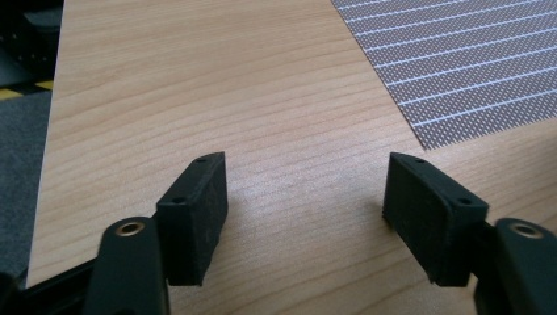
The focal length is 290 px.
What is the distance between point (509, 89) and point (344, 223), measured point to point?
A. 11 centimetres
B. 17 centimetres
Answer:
A. 11 centimetres
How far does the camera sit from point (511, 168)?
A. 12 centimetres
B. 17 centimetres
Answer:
A. 12 centimetres
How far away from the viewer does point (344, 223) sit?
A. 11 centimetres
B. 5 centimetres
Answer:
A. 11 centimetres
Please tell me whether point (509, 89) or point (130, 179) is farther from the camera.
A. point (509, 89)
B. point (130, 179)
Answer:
A. point (509, 89)
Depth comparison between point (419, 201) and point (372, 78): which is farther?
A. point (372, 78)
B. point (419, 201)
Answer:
A. point (372, 78)
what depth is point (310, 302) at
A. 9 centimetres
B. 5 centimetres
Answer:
A. 9 centimetres
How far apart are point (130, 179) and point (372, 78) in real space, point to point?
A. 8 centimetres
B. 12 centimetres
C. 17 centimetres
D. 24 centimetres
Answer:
B. 12 centimetres
